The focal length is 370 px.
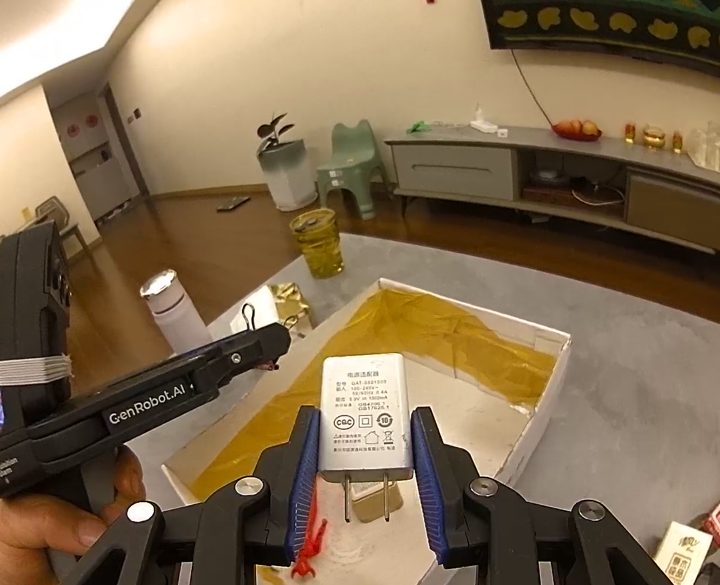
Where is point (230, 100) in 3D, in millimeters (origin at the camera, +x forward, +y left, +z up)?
(2607, 1066, 1610)

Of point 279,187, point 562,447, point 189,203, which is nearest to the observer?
point 562,447

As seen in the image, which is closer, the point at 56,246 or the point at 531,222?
the point at 56,246

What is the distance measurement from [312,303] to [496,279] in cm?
31.2

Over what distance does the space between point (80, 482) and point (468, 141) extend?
5.302ft

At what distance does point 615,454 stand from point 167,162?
4.77 m

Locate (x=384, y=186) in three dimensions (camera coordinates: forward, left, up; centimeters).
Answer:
(211.0, -14.2, 63.4)

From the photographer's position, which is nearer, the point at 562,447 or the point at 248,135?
the point at 562,447

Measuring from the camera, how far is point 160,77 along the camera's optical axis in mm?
2978

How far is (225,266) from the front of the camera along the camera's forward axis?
199.2 cm

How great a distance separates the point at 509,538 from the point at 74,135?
6.26m

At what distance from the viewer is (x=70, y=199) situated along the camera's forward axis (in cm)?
300.1

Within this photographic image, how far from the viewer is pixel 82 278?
2813 millimetres

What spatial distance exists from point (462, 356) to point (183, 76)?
3.69 metres

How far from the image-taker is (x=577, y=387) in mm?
365

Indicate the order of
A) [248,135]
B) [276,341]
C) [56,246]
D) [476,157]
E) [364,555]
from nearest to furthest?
1. [56,246]
2. [276,341]
3. [364,555]
4. [476,157]
5. [248,135]

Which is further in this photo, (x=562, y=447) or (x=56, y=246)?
(x=562, y=447)

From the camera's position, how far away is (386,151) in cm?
205.4

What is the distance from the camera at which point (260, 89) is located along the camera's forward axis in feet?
7.74

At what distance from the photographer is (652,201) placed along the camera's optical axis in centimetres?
101.2

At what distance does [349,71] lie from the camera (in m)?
1.89

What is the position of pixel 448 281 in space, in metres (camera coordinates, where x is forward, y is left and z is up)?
(0.595, -0.146, 0.019)

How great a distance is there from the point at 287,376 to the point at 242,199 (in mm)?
3002
